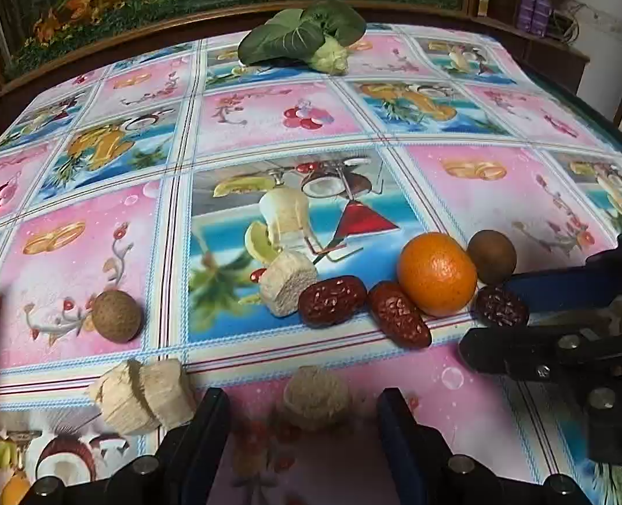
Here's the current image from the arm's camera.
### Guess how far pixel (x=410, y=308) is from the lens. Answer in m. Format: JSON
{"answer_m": 0.133}

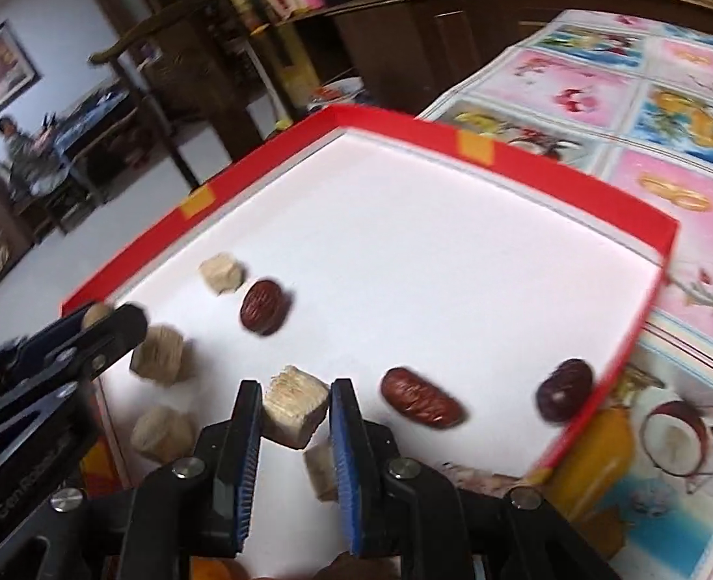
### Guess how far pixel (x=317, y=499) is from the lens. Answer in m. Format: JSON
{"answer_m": 0.126}

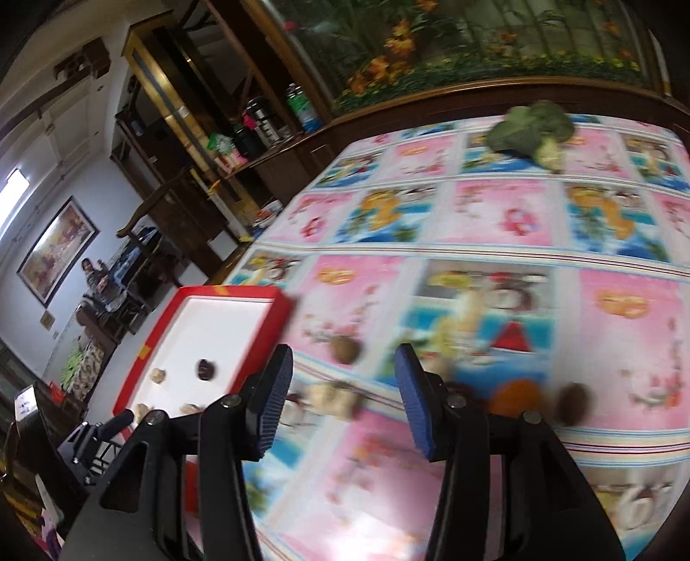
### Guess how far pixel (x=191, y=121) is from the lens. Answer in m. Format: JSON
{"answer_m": 1.534}

